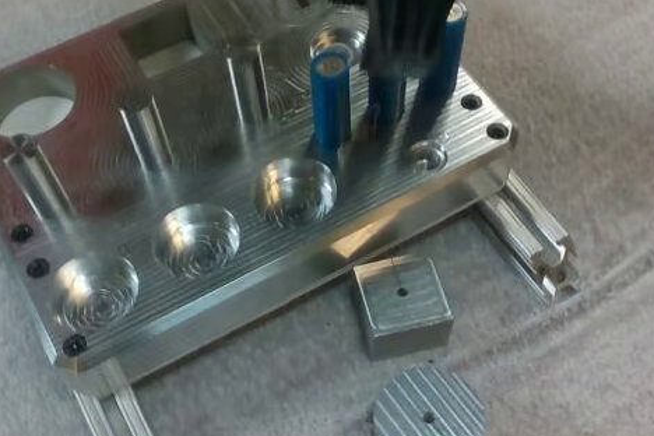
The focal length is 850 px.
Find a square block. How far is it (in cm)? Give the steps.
Pixel: (405, 310)
Endpoints: (394, 257), (413, 352)
Size in pixels = sqrt((413 - 394)^2 + (352 - 257)^2) = 97 px
Physical size: about 4.7 cm
Depth = focal length * physical size / size in pixels = 850 * 4.7 / 97 = 41.2 cm
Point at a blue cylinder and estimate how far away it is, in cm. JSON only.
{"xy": [331, 70], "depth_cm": 38.2}
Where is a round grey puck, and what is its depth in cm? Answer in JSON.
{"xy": [426, 412], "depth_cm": 37.7}
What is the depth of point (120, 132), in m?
0.43
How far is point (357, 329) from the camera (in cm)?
43.1
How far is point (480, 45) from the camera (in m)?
0.52
